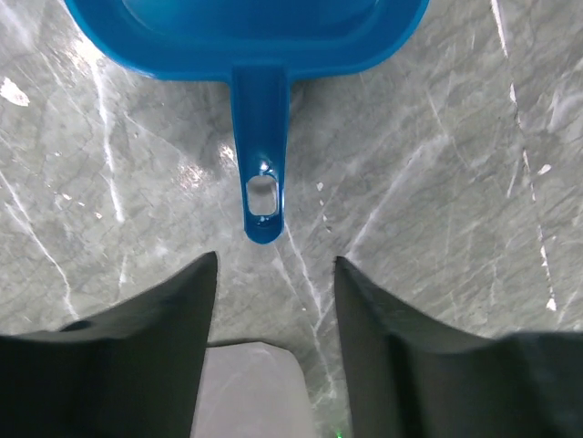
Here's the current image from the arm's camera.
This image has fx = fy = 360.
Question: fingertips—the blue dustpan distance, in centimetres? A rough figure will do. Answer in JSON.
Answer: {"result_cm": 9}

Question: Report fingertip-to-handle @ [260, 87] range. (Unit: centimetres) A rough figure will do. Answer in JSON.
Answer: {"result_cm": 7}

